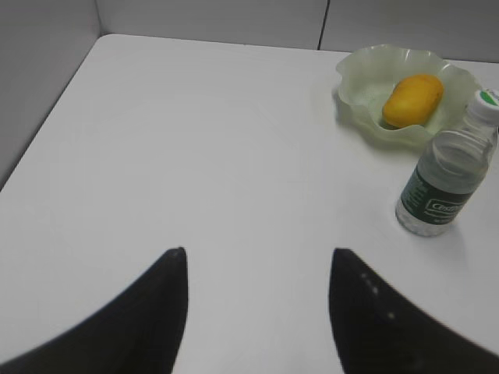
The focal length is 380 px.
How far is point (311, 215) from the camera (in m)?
0.444
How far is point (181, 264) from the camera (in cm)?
10.7
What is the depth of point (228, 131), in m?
0.537
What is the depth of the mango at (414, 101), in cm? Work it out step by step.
Real size ≈ 6.3 cm
Endpoints: (394, 89), (432, 112)
Size in the image = √((432 - 394)² + (112 - 89)²) = 44 px
Distance from the camera = focal length × real size / size in the image = 380 × 6.3 / 44 = 54.4 cm
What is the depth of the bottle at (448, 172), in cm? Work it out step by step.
Real size ≈ 17.0 cm
Endpoints: (417, 233), (493, 89)
Size in the image = √((493 - 417)² + (233 - 89)²) = 163 px
Distance from the camera = focal length × real size / size in the image = 380 × 17.0 / 163 = 39.6 cm
